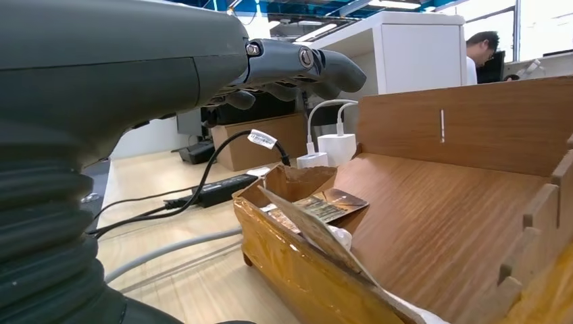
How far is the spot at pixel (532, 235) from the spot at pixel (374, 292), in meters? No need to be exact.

I get 0.06m.

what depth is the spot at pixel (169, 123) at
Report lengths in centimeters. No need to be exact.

About 148cm.

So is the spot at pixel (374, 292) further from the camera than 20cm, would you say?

no

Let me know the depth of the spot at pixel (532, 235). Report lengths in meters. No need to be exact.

Around 0.10m.

